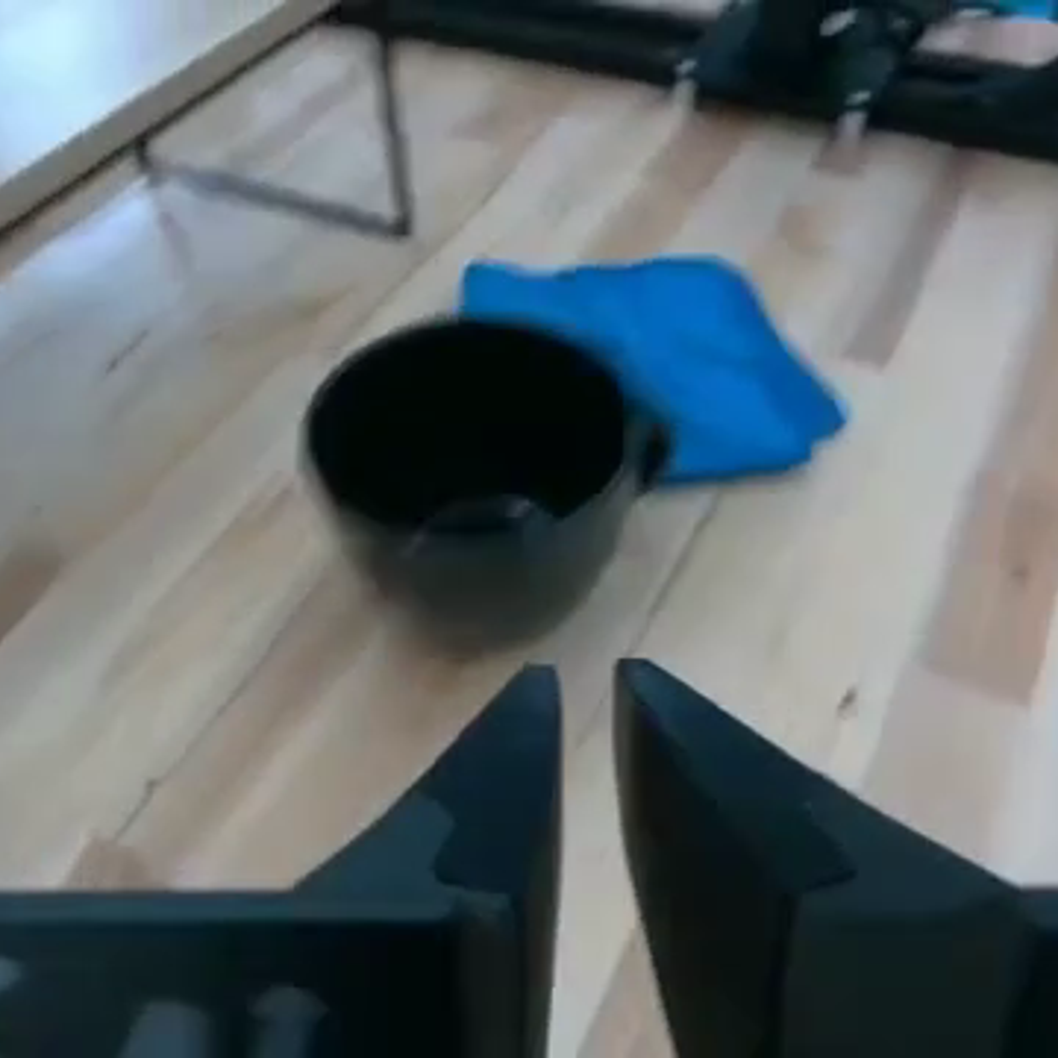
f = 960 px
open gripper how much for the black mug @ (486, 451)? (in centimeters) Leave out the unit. 11.1
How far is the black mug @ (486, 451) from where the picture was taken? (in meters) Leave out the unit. 0.368
